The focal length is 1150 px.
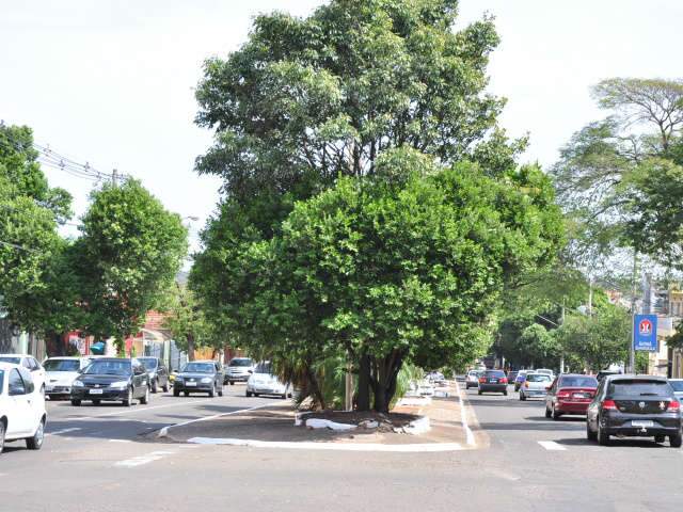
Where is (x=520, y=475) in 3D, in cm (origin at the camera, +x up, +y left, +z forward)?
(-334, -272, 1753)

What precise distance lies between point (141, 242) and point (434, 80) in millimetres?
28726

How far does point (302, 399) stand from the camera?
3188 cm

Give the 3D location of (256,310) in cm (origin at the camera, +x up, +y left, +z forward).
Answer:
(-114, 176, 2386)

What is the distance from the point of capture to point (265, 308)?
23.2 metres

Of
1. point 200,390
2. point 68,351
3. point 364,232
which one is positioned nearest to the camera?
point 364,232

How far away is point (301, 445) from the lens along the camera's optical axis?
22891mm

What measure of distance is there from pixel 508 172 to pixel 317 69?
5.24m

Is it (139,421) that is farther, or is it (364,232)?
(139,421)

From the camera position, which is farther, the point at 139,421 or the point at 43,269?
the point at 43,269

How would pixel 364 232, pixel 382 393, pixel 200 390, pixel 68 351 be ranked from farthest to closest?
pixel 68 351, pixel 200 390, pixel 382 393, pixel 364 232

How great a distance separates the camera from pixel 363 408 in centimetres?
2716

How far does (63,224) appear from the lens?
66.4 m

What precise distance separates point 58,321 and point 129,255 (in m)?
4.33

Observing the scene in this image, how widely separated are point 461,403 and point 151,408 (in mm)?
17791

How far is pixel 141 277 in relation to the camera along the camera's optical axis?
5238 cm

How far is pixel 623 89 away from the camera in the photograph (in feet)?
181

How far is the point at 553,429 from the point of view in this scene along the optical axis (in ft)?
106

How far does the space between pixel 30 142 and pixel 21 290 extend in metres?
15.7

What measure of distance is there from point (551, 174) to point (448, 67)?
30976 millimetres

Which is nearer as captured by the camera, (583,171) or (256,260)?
(256,260)

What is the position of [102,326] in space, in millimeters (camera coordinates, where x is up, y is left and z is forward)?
(-3282, 11031, 53219)

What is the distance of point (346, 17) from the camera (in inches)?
999
